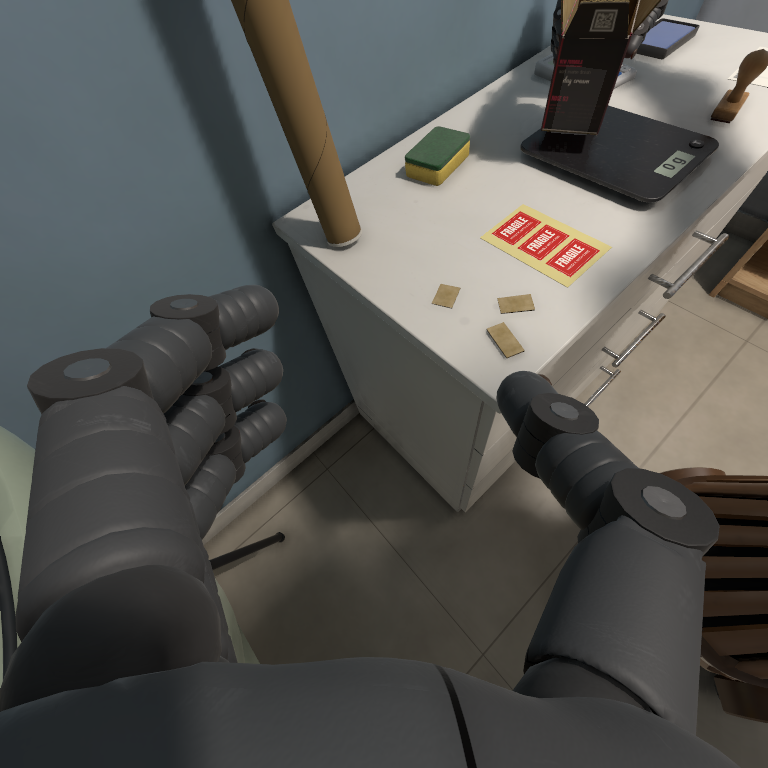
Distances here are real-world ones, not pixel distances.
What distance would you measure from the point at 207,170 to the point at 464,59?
49.4 centimetres

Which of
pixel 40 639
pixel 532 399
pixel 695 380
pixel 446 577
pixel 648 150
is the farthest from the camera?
pixel 695 380

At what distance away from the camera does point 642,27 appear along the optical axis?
49.4 centimetres

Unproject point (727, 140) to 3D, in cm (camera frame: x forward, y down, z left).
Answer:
(54.8, -35.3, -49.7)

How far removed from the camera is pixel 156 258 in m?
0.52

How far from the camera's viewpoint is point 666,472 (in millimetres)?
907

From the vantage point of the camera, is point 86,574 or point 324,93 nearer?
point 86,574

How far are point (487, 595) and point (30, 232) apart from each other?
1.06 metres

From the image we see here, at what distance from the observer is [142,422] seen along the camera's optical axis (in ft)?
0.20

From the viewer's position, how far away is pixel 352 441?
1164 mm

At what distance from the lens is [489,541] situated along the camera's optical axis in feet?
3.21

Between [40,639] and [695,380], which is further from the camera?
[695,380]

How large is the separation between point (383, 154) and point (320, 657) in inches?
42.64

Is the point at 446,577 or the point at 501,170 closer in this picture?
the point at 501,170

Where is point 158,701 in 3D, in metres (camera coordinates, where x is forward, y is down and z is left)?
(0.030, 0.025, 0.018)

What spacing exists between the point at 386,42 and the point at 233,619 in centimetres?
82.9

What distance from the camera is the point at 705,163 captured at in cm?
53.0

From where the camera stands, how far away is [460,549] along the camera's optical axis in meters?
0.98

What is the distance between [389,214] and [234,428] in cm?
51.1

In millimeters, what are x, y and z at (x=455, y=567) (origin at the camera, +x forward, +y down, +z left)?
(960, 465, -181)

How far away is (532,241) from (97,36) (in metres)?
0.51

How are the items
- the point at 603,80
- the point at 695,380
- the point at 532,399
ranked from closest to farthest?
1. the point at 532,399
2. the point at 603,80
3. the point at 695,380

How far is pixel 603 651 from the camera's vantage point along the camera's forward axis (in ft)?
0.19
